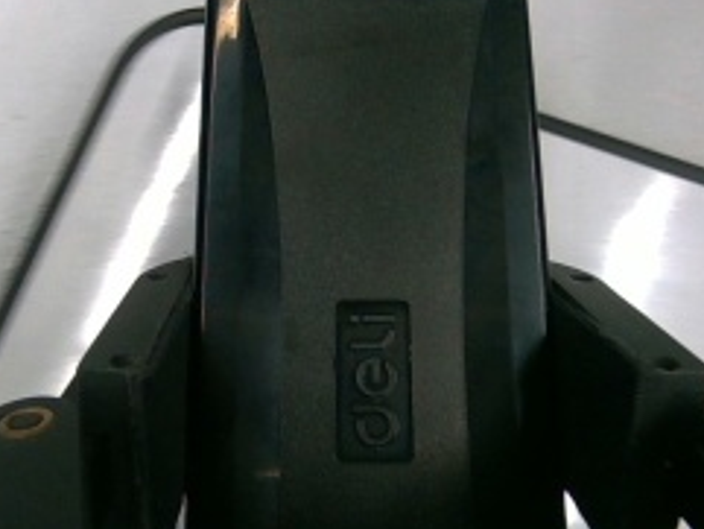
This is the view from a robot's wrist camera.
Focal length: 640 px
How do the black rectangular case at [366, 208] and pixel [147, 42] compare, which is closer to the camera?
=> the black rectangular case at [366, 208]
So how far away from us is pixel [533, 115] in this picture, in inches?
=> The camera is 3.4 in from pixel [533, 115].
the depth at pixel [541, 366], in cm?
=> Estimated at 7.9 cm.
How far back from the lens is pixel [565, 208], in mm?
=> Maybe 122 mm.
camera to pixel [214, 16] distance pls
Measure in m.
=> It's about 0.086 m away.
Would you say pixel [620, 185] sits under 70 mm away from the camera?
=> no
